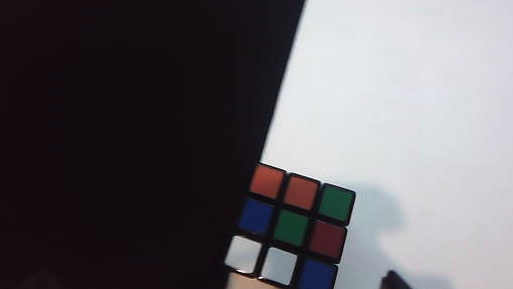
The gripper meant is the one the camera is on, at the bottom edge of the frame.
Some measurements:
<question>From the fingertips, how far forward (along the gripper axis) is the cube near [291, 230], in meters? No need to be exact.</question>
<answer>0.11 meters</answer>
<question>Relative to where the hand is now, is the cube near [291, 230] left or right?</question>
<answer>right</answer>
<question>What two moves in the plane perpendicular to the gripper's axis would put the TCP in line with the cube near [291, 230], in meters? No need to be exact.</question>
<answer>right: 0.02 meters / down: 0.10 meters</answer>
